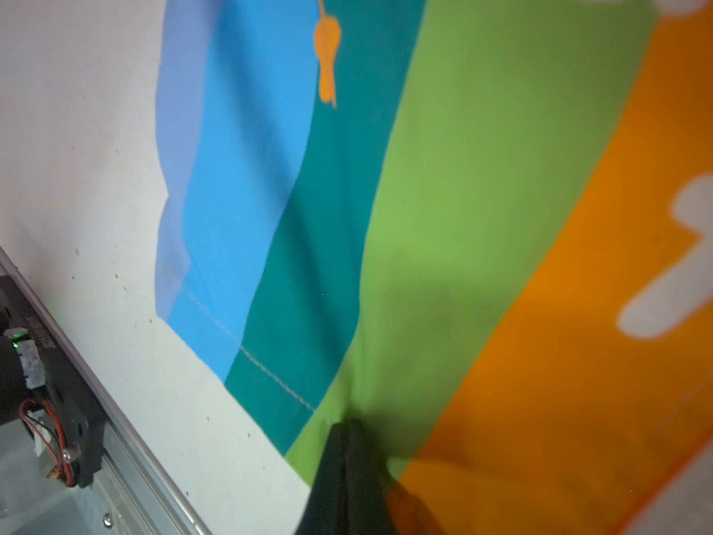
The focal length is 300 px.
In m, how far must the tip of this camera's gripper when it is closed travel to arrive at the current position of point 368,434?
0.005

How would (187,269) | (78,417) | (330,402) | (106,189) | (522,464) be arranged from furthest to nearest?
(78,417) → (106,189) → (187,269) → (330,402) → (522,464)

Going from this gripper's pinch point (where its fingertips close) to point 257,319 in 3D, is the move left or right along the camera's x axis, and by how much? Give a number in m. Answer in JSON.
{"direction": "left", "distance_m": 0.037}

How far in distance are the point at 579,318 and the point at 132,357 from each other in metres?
0.210

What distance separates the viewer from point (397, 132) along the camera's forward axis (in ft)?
0.243

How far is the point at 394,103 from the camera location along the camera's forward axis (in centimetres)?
7.3

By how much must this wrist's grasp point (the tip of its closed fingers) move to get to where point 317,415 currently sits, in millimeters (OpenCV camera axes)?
(-13, -2, 10)

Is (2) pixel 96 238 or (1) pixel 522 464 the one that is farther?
(2) pixel 96 238

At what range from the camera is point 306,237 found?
0.094 meters

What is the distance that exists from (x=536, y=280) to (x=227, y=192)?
10.0 centimetres

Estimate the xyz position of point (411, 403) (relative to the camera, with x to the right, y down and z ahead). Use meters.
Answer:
(0.016, 0.036, 0.086)

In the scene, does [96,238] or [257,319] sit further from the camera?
[96,238]

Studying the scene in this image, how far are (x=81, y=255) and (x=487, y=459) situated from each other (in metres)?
0.245

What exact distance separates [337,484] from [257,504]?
86 mm

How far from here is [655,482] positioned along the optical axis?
0.062 meters

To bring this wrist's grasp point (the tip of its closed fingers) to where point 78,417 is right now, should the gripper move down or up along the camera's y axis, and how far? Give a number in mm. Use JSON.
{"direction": "down", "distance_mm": 42}

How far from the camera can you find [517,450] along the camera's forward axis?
2.92 inches

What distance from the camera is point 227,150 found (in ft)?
0.346

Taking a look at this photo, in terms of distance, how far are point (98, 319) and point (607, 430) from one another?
25.1cm

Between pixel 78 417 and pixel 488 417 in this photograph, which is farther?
pixel 78 417

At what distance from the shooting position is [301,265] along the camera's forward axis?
97mm

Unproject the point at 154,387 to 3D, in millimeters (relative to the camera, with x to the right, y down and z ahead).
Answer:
(-111, 61, 162)

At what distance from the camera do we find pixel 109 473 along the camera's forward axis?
0.204m

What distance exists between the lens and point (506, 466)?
0.249ft

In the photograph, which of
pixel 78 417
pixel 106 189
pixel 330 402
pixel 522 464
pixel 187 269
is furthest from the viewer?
pixel 78 417

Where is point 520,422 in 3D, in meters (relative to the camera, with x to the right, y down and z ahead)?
(0.040, 0.035, 0.073)

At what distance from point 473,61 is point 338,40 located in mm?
36
